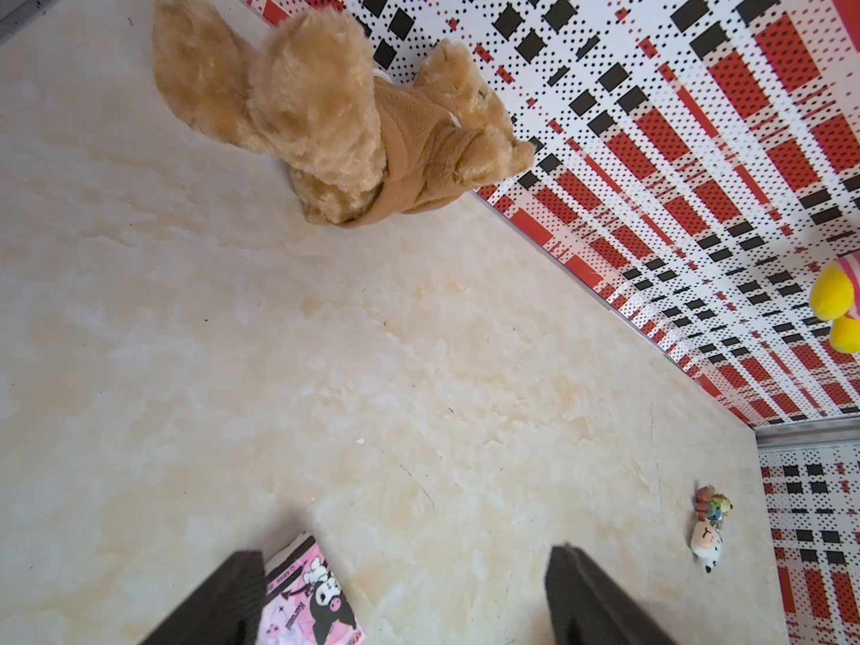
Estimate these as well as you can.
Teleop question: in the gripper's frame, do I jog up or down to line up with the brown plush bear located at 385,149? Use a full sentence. In the tool frame, the vertical direction toward the brown plush bear located at 385,149 is up.
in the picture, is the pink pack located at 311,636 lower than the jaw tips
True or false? True.
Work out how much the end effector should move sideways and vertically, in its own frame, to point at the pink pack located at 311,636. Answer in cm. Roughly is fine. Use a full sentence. Aligning the claw with the pink pack located at 311,636 in gripper coordinates takes 6 centimeters left and 17 centimeters down.
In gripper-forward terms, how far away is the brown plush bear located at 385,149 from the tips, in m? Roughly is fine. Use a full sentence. In the gripper's forward direction, the gap from the tips to the brown plush bear located at 385,149 measures 0.25 meters.
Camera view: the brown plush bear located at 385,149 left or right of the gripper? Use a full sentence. In this image, the brown plush bear located at 385,149 sits on the gripper's left.
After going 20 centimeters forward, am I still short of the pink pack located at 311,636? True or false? false
